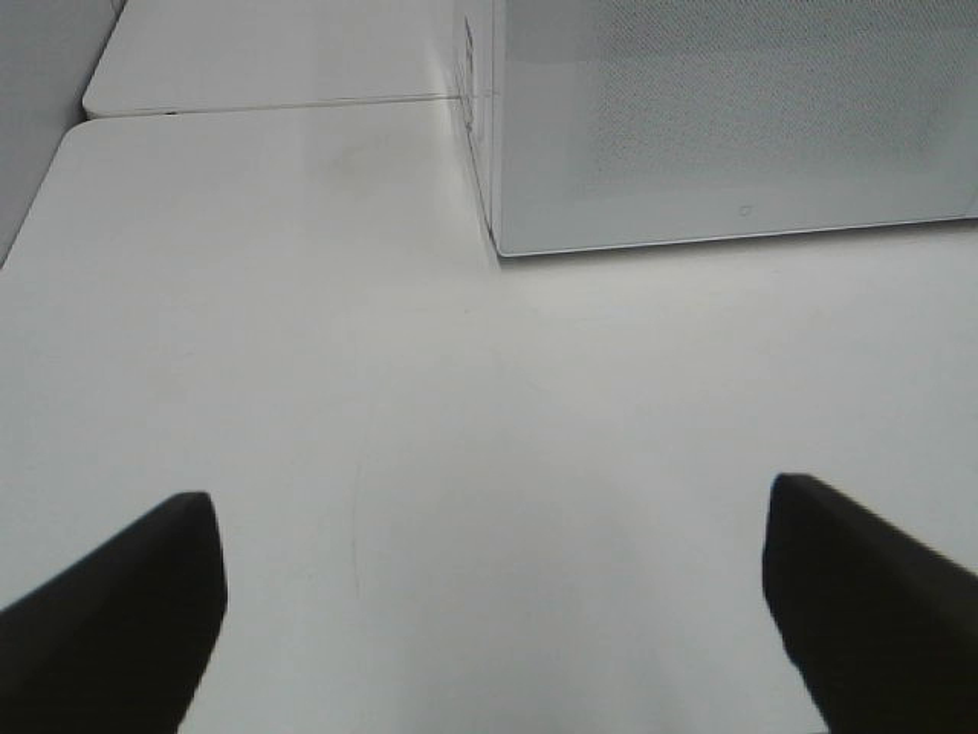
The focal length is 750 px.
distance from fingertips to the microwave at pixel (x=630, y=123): 38.8 centimeters.
